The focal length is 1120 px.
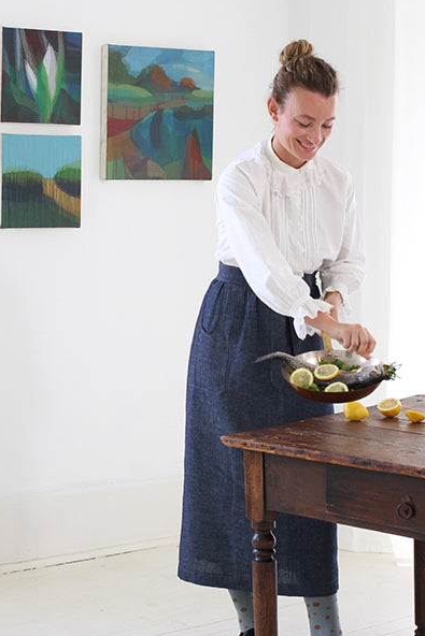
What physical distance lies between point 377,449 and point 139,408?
77.9 inches

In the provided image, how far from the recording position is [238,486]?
2.85 m

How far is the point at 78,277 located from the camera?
4043 mm

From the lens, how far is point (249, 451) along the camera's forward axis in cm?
253

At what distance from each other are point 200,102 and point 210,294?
4.97 feet

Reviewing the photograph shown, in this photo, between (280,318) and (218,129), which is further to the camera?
(218,129)

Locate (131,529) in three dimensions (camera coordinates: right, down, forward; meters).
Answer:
(-0.30, 0.79, 4.19)

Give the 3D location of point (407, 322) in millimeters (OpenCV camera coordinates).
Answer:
(691, 17, 3991)

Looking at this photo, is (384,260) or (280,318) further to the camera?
(384,260)

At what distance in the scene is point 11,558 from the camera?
3928 mm

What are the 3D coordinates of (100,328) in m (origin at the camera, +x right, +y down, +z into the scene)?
(-0.41, 0.04, 4.11)

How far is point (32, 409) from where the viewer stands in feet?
13.1

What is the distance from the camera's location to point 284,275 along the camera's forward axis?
2.59 meters

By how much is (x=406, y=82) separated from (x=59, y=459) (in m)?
1.83

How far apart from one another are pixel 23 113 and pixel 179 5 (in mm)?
776

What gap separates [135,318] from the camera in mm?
4183

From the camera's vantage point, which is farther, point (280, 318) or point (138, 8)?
point (138, 8)

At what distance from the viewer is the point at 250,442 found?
2.49 meters

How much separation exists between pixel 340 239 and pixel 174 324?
146cm

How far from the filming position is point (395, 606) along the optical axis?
11.5 feet

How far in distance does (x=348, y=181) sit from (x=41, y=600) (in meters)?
1.69
